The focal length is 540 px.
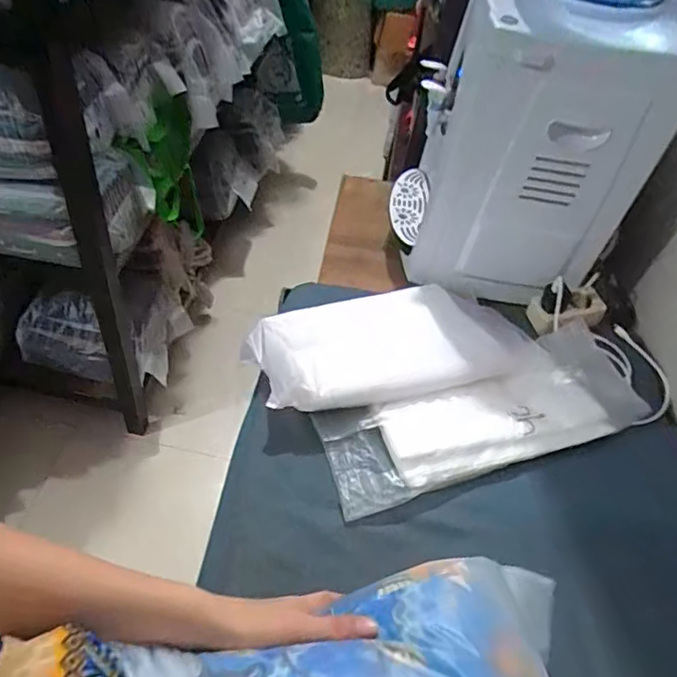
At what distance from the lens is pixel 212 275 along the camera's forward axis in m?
2.14

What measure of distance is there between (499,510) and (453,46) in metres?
0.75

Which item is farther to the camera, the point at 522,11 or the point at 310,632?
the point at 522,11

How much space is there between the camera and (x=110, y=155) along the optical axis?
42.32 inches

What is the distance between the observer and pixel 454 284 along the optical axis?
1.00 meters

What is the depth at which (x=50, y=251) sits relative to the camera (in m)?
1.07

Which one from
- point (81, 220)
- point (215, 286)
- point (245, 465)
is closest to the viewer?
point (245, 465)

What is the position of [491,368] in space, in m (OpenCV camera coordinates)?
(0.217, 0.045, 0.816)

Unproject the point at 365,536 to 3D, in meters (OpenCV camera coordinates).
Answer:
(0.030, 0.235, 0.644)

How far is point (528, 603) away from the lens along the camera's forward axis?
1.746 feet

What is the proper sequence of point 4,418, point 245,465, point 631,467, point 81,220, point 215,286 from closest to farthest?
point 245,465 < point 631,467 < point 81,220 < point 4,418 < point 215,286

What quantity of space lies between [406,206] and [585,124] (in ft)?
1.20

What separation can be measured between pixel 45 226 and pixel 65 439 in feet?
2.52

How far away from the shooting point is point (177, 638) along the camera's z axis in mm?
390

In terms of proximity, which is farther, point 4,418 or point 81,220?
point 4,418

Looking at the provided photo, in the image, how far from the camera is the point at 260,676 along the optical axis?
13.88 inches

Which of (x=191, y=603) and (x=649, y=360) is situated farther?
(x=649, y=360)

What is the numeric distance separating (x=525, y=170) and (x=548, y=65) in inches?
5.56

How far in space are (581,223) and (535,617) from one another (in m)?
0.59

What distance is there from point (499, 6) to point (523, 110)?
13.2 centimetres

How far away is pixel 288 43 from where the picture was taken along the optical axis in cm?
202.4

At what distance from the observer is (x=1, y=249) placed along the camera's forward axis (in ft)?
3.52

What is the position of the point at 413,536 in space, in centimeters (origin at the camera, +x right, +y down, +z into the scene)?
(8.7, 23.7, 65.5)
